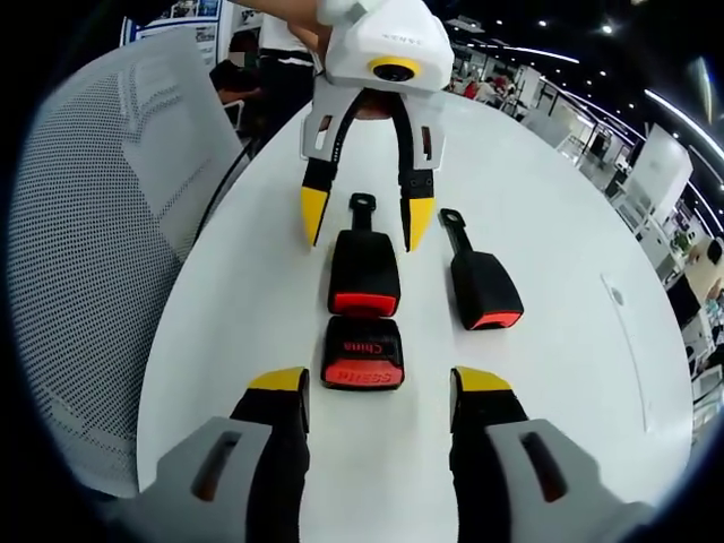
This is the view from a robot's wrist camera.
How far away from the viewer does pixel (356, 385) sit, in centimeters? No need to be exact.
13 cm
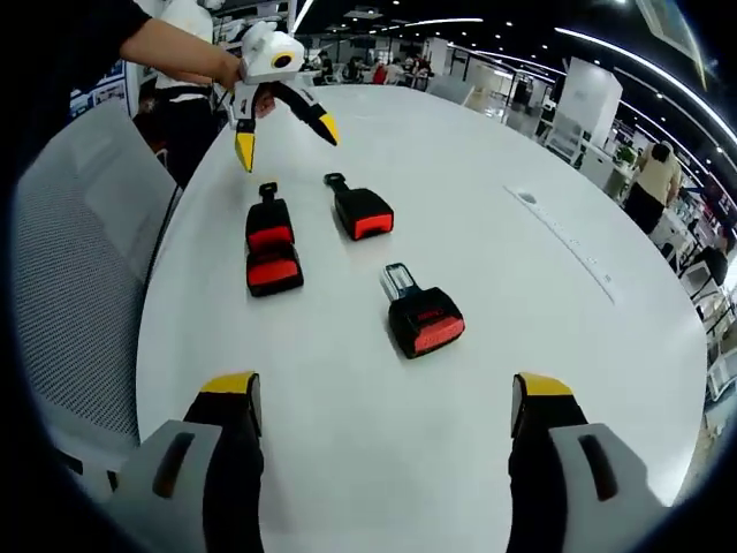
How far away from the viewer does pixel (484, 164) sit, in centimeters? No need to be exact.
50 cm
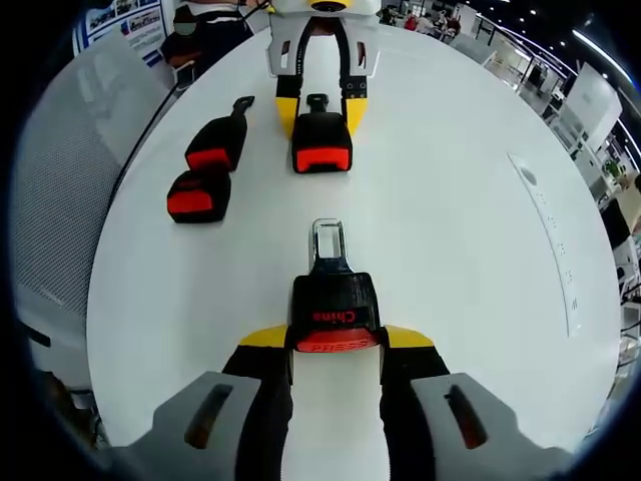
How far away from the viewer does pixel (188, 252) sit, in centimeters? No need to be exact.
14 cm
